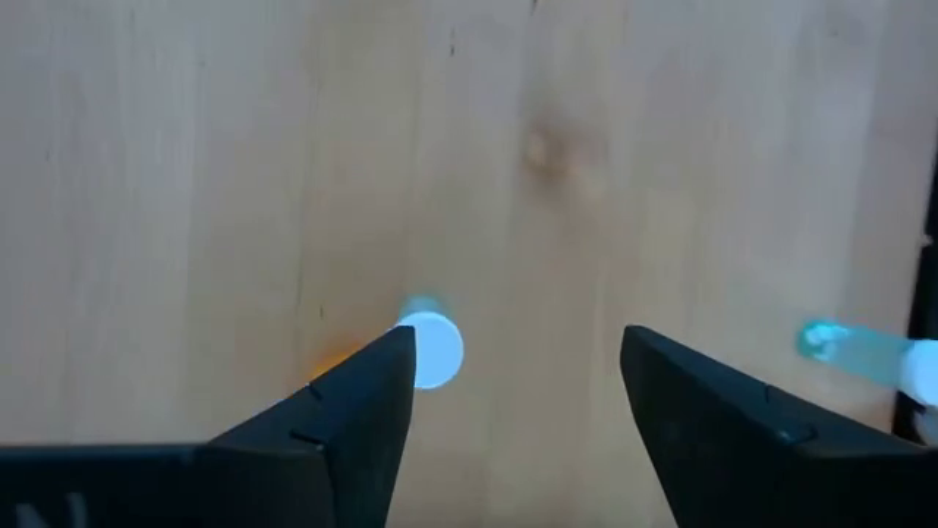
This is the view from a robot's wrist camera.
1. What's the remaining forward stroke to the white cap @ x=437, y=336?
4.9cm
2. Measure the sideways offset of the white cap @ x=437, y=336 from the jaws.
2.3cm left
